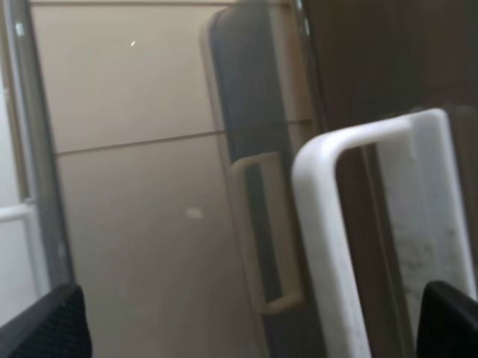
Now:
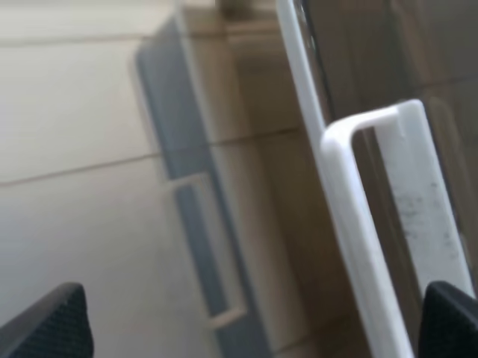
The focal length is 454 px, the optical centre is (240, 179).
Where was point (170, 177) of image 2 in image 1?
[232, 156]
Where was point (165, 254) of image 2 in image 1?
[224, 235]
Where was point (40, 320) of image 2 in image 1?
on the gripper
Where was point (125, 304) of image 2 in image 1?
[184, 283]
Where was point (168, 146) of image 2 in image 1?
[232, 124]
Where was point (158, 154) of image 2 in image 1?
[222, 132]
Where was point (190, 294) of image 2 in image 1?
[247, 277]
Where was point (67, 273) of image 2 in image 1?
[129, 248]
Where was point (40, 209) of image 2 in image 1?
[106, 182]
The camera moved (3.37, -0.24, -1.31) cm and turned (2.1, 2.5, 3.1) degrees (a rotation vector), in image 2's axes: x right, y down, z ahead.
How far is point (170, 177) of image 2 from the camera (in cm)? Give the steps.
Match in image 1: (232, 156)
Lens distortion: small
Without the rotation = (232, 156) rotated by (-2.1, -2.5, -3.1) degrees = (211, 174)
Parallax in x = 211 − 170 = 41 px
Pixels from centre = 211 − 240 = -29 px
Depth = (focal length × move right − pixels from centre × move ahead) ÷ parallax = (454 × 3.37 − (-29) × (-1.31)) ÷ 41 = (1529.98 − 37.99) ÷ 41 = 1491.99 ÷ 41 = 36.4 cm
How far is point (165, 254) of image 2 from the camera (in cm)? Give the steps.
Match in image 1: (224, 235)
Lens distortion: small
Without the rotation = (224, 235) rotated by (-2.1, -2.5, -3.1) degrees = (208, 253)
Parallax in x = 208 − 165 = 43 px
Pixels from centre = 208 − 240 = -32 px
Depth = (focal length × move right − pixels from centre × move ahead) ÷ parallax = (454 × 3.37 − (-32) × (-1.31)) ÷ 43 = (1529.98 − 41.92) ÷ 43 = 1488.06 ÷ 43 = 34.6 cm
